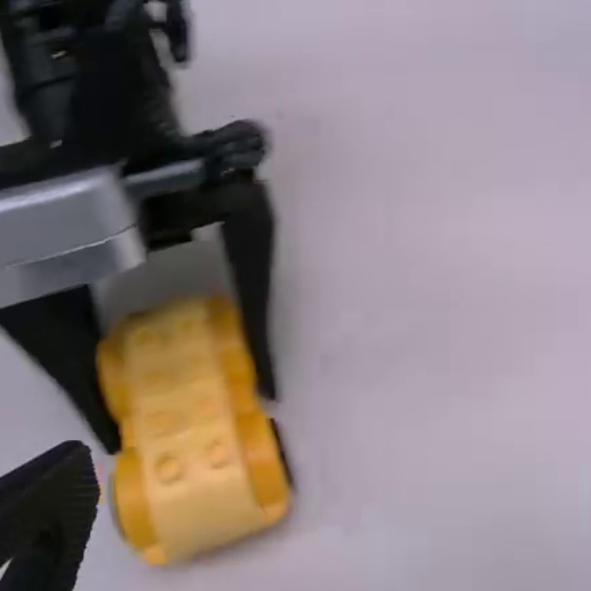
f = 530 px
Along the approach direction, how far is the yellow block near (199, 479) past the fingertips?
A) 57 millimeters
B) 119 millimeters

A) 57 millimeters

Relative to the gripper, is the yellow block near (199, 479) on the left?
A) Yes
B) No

A) Yes

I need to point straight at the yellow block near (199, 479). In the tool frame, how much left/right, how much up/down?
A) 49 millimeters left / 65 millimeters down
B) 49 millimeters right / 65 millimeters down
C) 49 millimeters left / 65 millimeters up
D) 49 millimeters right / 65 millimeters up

A) 49 millimeters left / 65 millimeters down

